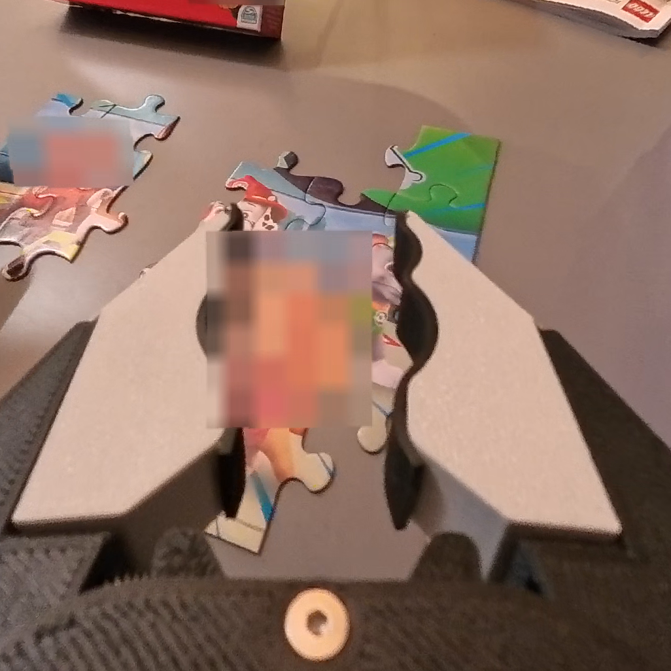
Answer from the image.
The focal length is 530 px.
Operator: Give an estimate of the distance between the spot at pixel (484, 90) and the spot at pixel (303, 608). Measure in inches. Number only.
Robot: 12.7
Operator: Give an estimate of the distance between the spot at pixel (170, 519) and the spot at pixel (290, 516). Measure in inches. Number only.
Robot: 5.0
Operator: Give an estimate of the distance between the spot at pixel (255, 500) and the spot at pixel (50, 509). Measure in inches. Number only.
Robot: 5.2
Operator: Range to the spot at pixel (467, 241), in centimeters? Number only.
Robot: 24.9
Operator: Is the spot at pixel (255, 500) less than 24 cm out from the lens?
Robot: yes
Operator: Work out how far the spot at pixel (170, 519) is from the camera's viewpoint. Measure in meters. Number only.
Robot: 0.070
